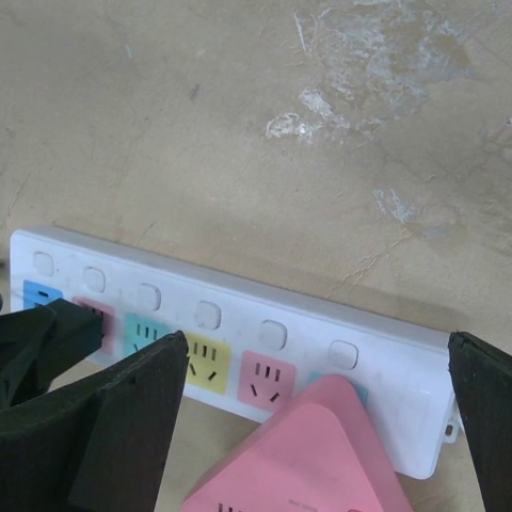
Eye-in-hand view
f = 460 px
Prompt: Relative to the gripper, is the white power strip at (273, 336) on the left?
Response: yep

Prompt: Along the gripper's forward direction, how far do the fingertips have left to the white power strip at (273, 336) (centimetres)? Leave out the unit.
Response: 6.7

